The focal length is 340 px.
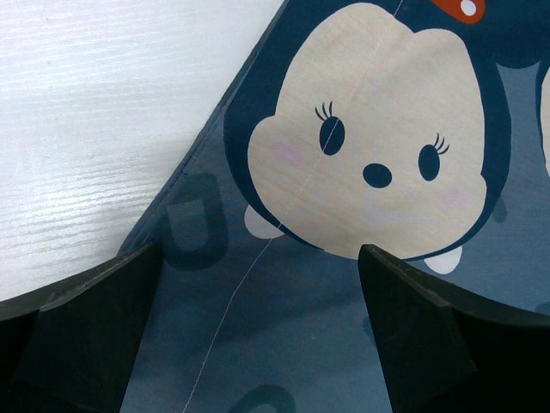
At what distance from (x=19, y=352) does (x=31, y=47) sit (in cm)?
12.5

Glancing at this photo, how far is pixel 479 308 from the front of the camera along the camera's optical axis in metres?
0.075

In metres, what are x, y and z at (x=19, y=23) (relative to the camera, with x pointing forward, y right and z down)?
(0.133, -0.101, -0.075)

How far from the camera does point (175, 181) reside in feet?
0.481

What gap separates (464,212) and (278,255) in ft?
0.351

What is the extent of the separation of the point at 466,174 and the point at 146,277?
16.9cm

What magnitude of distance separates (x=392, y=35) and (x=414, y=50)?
14 millimetres

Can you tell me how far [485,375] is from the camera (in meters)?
0.062

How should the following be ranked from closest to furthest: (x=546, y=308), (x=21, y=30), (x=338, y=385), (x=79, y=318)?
(x=79, y=318) < (x=21, y=30) < (x=338, y=385) < (x=546, y=308)

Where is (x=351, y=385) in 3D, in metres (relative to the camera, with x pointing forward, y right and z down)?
(0.171, 0.041, 0.088)

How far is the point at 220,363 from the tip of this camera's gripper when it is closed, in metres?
0.056

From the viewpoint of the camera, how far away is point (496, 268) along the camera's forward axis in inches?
7.41

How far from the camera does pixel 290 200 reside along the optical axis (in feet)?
0.511

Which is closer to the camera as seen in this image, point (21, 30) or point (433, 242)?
point (21, 30)

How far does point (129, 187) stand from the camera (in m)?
0.144

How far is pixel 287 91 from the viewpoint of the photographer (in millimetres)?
155

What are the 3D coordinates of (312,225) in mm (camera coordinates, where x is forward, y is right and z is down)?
(159, 19, 7)

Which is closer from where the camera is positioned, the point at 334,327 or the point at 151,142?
the point at 151,142

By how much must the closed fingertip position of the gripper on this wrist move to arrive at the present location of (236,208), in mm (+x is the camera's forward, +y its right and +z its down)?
(2, -10, -18)

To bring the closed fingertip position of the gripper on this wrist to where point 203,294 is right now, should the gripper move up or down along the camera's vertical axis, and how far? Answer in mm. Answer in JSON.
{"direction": "down", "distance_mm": 20}

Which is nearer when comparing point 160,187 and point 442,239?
point 160,187

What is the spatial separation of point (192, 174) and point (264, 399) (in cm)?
11.2

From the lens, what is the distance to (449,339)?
0.073m

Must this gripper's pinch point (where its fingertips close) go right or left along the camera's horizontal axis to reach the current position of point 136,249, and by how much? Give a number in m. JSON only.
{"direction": "left", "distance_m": 0.050}

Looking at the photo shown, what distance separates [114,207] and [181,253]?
3.4 cm

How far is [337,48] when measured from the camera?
0.160 m

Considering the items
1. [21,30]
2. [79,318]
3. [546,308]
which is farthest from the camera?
[546,308]
